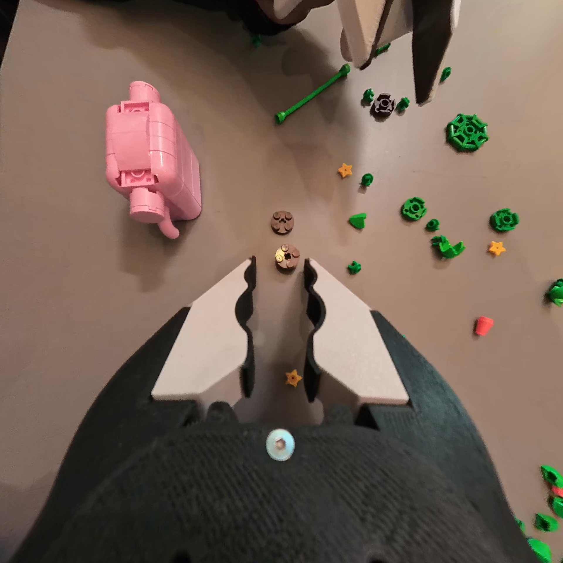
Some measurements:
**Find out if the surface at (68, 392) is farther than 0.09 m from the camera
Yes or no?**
yes

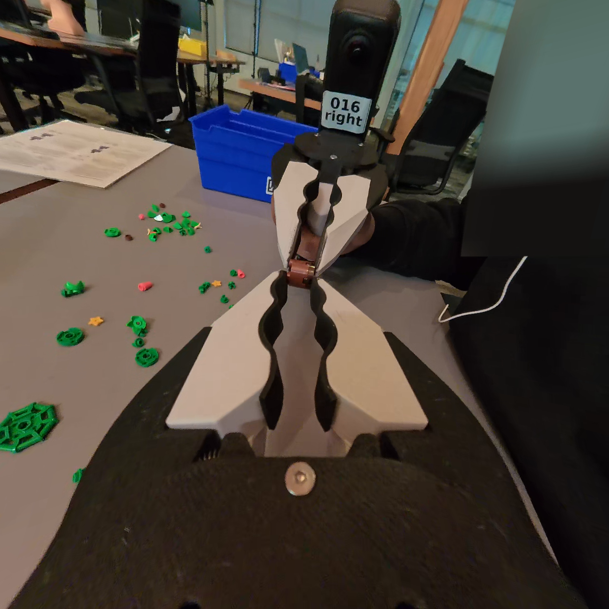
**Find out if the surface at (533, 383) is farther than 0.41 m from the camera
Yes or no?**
no

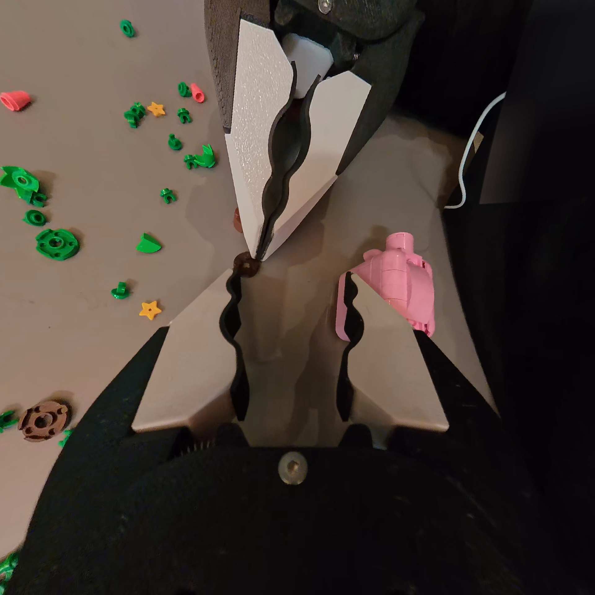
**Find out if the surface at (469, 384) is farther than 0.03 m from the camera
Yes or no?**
yes

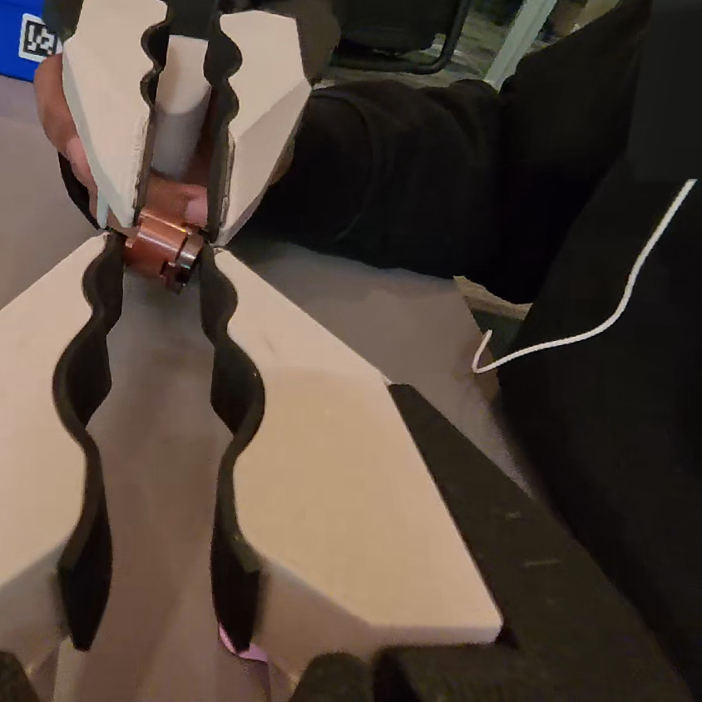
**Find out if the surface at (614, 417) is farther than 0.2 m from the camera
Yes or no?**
yes

